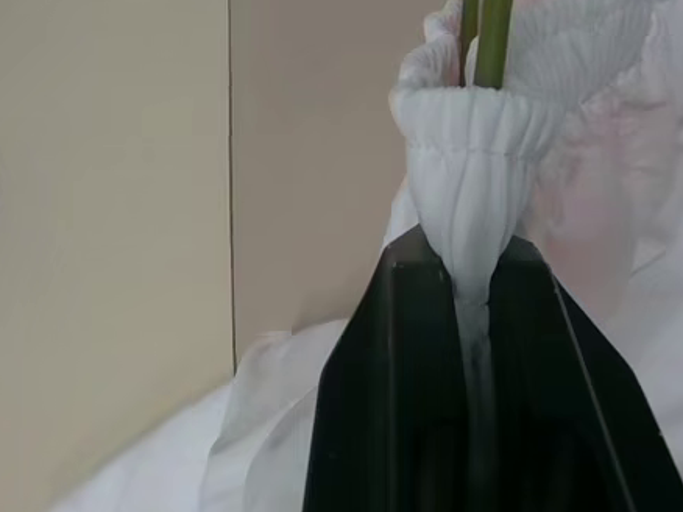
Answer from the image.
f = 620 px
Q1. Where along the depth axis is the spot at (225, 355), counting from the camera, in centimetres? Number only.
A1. 27.6

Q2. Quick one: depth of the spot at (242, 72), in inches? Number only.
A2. 12.4

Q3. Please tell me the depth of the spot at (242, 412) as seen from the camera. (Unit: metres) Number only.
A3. 0.251

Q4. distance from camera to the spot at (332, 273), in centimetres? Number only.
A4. 26.0

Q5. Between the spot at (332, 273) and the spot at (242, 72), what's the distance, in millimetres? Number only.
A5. 125

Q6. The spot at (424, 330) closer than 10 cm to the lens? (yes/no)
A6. yes

